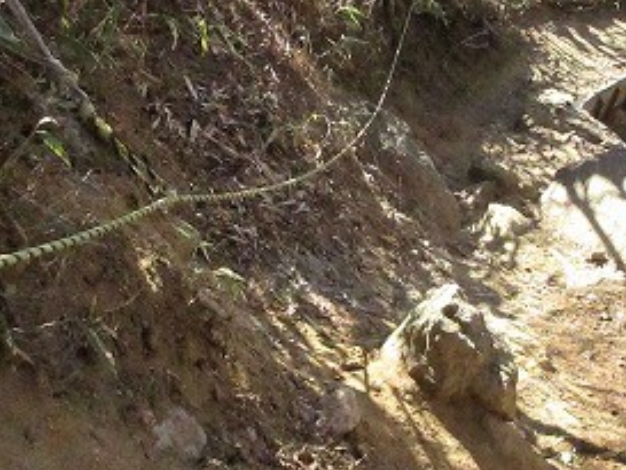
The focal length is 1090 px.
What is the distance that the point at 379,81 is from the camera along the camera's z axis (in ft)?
21.3

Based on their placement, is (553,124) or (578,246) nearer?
(578,246)

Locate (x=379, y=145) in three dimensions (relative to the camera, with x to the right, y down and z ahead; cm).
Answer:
(35, -47, 564)

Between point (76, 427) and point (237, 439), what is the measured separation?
57cm

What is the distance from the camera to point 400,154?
572 cm

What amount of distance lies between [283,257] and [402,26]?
3314mm

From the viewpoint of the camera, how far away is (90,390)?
2471 mm

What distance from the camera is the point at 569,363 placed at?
4516 millimetres

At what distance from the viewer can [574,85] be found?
835 centimetres

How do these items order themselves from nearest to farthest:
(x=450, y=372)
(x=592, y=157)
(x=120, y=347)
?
(x=120, y=347)
(x=450, y=372)
(x=592, y=157)

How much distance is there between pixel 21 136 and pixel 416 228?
2.95 m

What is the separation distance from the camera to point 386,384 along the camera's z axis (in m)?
3.56

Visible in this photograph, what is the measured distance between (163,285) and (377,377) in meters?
0.98

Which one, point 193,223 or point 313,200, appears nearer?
point 193,223

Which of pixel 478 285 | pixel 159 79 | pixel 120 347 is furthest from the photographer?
pixel 478 285

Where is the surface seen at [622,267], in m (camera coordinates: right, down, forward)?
(1.55, 0.16, 5.35)

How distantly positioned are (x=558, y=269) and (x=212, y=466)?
10.4ft

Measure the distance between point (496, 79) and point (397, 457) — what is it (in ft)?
16.8

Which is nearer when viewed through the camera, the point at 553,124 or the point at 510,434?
the point at 510,434

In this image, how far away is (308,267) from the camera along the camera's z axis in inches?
168

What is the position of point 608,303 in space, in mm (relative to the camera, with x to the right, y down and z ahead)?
(1400, 326, 5086)

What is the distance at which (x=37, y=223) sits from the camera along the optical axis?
8.21 ft

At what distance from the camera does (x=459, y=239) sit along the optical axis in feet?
18.2
